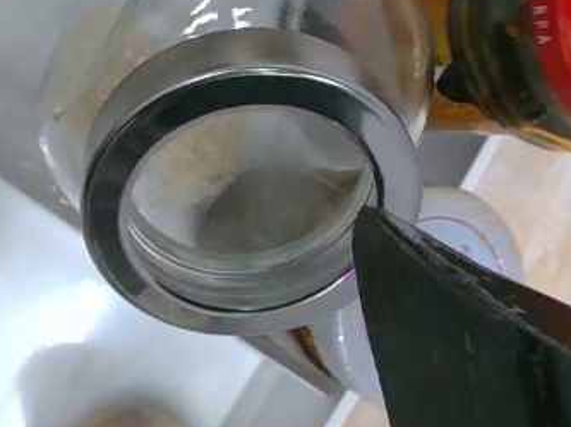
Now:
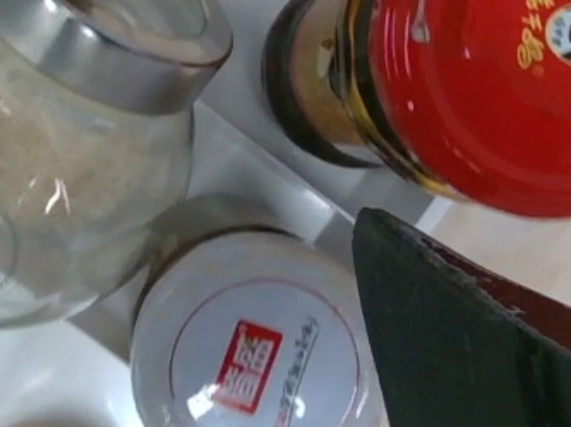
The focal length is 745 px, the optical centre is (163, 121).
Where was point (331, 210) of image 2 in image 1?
hidden
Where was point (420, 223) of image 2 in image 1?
[464, 181]
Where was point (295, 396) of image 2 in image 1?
hidden
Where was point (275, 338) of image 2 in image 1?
hidden
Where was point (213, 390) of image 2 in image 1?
hidden
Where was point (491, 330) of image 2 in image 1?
on the gripper
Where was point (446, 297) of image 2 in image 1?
on the gripper
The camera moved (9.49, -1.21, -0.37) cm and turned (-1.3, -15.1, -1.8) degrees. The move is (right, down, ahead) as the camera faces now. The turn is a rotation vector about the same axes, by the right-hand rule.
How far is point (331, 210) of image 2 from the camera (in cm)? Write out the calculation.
Match in image 1: hidden, so can't triangulate
Estimated depth ≈ 27.1 cm
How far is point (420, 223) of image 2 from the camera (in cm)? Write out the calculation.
Match in image 1: (464, 181)
Lens distortion: small
With the camera's turn undone = (464, 181) rotated by (1.3, 15.1, 1.8) degrees = (723, 187)
Shift in x = 723 − 420 = 303 px
Pixels from centre = 723 − 163 = 560 px
Depth = (focal length × move right − pixels from centre × move ahead) / shift = (745 × 9.49 − 560 × (-0.37)) / 303 = (7070.05 − (-207.2)) / 303 = 7277.25 / 303 = 24.0 cm
